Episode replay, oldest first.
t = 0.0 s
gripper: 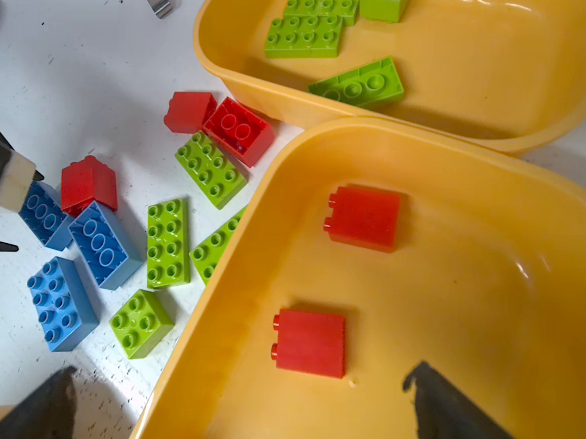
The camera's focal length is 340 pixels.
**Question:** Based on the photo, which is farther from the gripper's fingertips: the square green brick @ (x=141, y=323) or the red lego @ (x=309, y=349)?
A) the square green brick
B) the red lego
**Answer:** A

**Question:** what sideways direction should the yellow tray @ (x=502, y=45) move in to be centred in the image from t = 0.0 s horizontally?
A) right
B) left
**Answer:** B

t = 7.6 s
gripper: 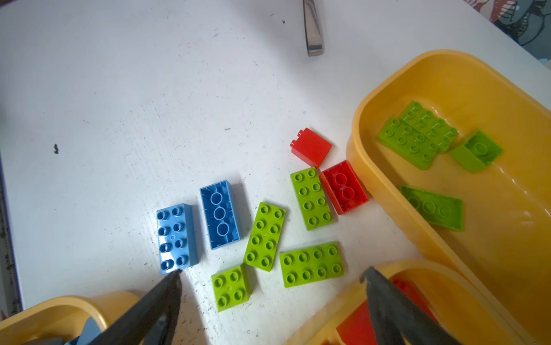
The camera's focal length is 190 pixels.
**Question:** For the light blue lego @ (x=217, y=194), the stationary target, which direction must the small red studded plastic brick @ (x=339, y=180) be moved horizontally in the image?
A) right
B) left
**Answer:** B

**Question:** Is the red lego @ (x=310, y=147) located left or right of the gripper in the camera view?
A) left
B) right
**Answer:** B

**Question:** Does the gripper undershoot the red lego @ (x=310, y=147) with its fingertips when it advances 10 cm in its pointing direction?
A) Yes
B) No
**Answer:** A

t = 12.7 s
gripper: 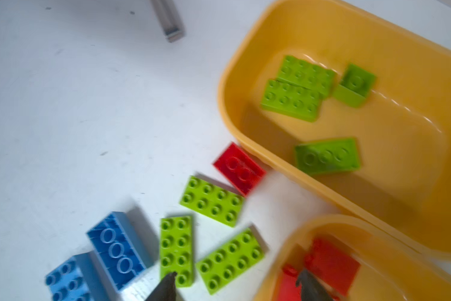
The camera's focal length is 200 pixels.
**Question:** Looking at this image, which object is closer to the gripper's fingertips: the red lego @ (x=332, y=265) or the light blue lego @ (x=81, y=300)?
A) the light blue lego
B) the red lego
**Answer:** B

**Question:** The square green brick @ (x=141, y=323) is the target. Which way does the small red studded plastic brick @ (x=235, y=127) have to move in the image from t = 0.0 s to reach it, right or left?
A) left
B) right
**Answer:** A

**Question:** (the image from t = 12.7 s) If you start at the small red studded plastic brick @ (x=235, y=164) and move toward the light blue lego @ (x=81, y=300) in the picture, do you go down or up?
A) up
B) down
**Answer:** B

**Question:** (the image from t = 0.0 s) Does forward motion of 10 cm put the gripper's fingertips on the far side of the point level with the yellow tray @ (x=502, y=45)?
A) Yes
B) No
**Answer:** B

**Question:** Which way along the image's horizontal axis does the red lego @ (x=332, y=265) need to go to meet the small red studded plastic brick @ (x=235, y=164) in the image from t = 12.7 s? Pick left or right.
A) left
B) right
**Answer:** A

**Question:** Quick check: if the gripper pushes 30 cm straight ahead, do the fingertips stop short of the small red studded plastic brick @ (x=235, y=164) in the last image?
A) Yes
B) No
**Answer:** B

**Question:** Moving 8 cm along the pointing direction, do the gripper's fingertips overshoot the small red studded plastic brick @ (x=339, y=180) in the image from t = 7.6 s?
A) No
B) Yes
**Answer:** A

